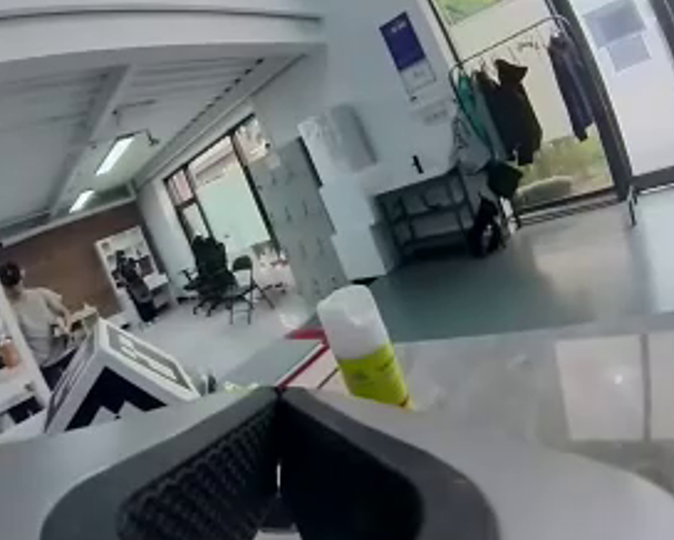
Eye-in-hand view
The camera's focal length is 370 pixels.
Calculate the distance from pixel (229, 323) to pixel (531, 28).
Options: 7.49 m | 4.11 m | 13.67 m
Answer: 4.11 m
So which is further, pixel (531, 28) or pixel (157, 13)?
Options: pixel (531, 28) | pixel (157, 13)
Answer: pixel (531, 28)
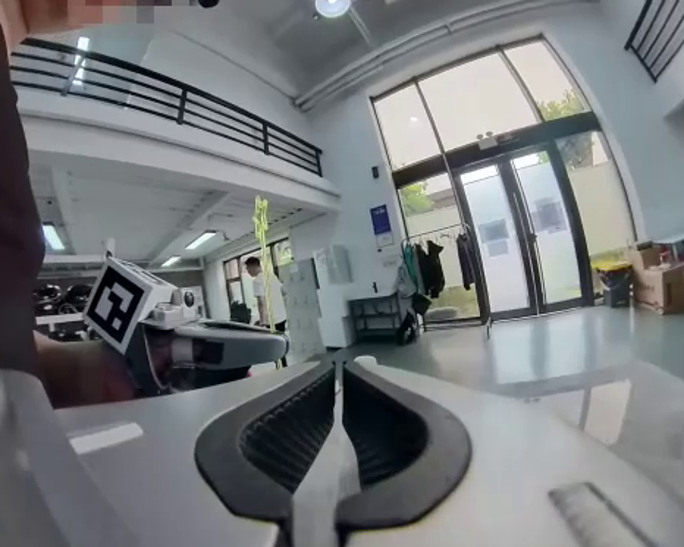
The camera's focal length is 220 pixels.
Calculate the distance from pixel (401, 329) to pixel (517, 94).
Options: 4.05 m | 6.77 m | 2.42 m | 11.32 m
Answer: 4.05 m
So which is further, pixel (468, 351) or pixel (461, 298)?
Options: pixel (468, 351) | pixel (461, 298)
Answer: pixel (461, 298)
